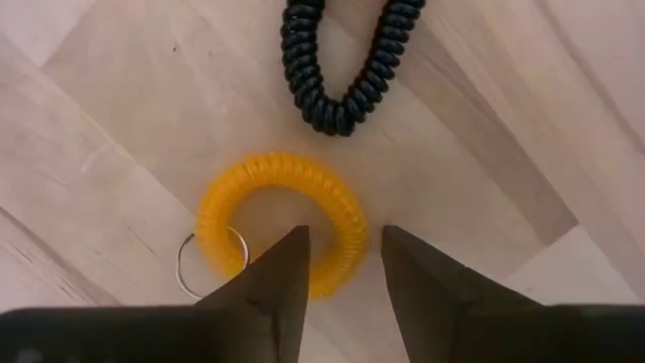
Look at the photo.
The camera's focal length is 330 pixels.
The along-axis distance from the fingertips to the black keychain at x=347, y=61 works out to 2 centimetres.
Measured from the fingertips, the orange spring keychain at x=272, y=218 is 3 centimetres away.
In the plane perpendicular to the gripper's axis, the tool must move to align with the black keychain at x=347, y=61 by 0 centimetres left and 6 centimetres up.
